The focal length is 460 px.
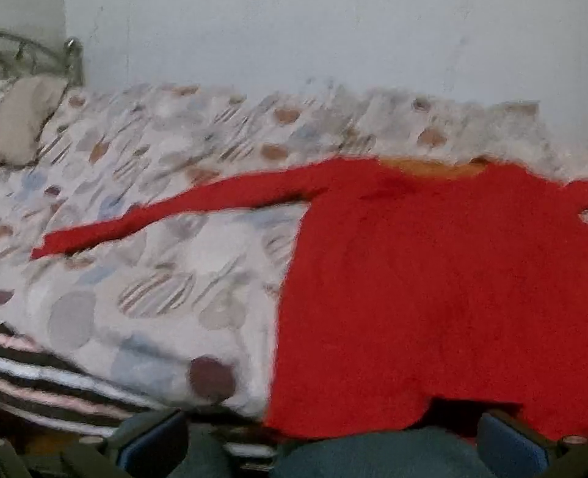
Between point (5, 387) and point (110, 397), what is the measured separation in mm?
158

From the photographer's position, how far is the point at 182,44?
1.80 metres

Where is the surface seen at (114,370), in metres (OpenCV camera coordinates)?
(-0.173, 0.119, 0.394)

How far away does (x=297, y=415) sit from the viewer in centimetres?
28.3

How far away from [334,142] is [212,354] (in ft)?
1.95

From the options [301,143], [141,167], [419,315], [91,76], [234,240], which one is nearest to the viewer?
[419,315]

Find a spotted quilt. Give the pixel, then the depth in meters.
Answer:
(157, 271), 0.487 meters

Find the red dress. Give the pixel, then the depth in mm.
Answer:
[475, 295], 354 mm

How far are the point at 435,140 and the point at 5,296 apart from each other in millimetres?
766

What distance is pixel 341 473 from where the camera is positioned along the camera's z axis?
243mm

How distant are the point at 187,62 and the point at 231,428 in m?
1.78

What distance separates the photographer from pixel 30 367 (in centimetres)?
42.4

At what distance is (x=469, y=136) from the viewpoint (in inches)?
33.44

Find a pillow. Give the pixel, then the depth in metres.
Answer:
[2,136], 0.859 metres

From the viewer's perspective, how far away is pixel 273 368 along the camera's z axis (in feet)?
1.06

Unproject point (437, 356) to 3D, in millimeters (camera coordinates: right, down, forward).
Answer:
(101, 81, 299)

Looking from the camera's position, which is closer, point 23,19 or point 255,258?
point 255,258

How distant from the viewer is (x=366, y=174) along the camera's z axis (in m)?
0.65

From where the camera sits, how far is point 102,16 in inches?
71.09

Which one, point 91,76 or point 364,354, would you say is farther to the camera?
point 91,76
